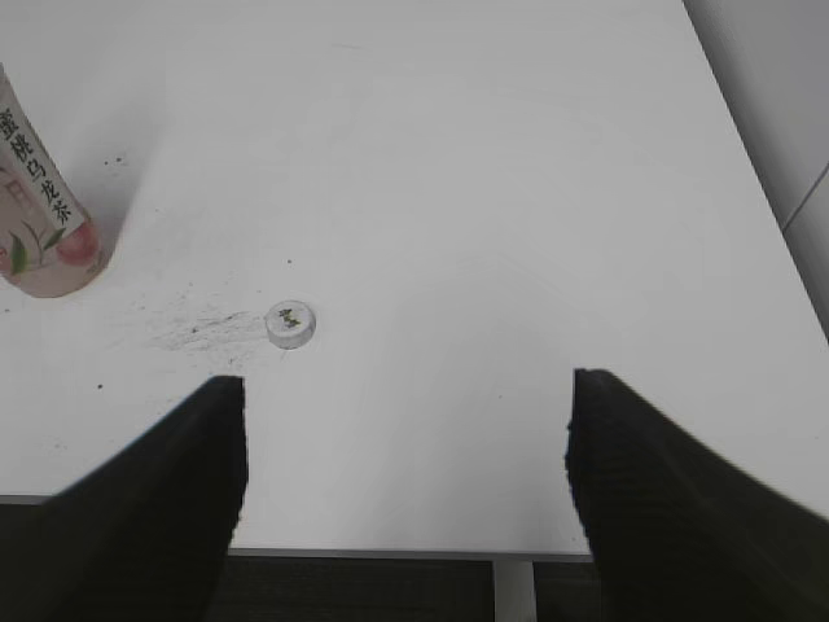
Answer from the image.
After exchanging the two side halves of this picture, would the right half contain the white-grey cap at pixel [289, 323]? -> yes
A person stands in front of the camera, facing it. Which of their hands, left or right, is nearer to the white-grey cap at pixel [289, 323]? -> right
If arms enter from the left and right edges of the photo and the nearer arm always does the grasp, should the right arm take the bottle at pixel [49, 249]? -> no
